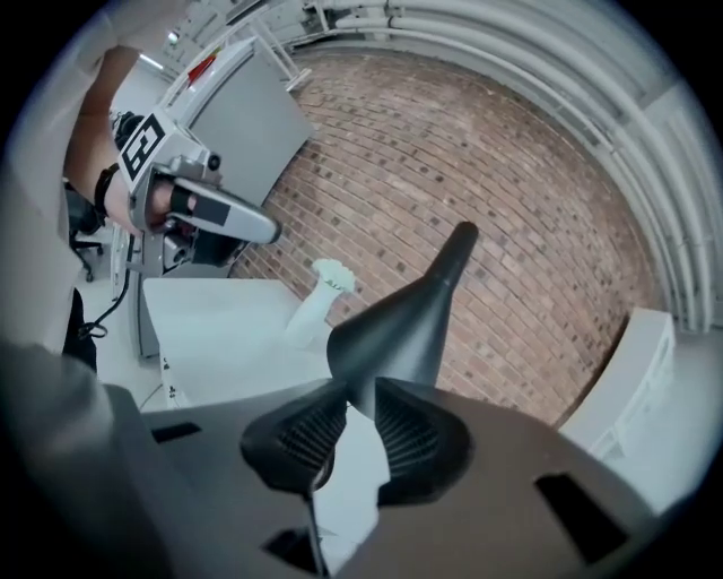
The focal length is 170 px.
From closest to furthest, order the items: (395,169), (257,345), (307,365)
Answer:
(257,345) < (307,365) < (395,169)

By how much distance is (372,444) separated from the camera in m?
0.360

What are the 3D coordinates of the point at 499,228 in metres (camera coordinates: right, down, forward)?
(0.570, -0.260, 0.575)

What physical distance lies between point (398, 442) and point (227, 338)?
19.21 inches

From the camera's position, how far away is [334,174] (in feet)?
2.396

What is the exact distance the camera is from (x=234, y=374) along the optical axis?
1.038 ft

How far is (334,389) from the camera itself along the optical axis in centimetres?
9.7

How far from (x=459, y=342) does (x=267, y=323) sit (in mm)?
749

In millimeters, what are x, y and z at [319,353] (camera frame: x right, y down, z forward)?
(-151, 215, 565)

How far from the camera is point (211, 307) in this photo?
42.1cm

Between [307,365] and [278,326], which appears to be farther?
[278,326]

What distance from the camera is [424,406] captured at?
68mm

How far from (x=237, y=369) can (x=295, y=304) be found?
1.423ft

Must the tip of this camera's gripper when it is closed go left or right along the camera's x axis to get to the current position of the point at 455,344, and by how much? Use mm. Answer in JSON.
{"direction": "right", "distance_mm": 403}

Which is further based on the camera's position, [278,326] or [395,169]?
[395,169]

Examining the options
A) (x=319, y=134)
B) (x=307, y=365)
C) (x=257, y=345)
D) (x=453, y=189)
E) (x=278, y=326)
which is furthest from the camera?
(x=319, y=134)

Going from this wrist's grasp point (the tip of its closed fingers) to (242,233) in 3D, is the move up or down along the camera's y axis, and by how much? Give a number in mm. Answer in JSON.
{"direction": "up", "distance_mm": 104}

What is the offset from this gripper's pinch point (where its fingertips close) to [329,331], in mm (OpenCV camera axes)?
(-139, 124, 623)

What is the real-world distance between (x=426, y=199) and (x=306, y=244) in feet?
1.905

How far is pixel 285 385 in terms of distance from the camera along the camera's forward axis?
38.1cm

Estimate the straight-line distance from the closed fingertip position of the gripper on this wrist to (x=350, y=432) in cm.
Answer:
40.4

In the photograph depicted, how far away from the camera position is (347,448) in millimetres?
323

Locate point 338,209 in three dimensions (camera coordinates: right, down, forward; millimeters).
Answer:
(-112, -377, 739)

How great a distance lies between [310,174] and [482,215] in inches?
33.06

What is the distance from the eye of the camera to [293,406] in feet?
0.210

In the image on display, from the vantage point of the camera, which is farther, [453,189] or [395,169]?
[395,169]

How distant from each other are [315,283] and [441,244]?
58.0 centimetres
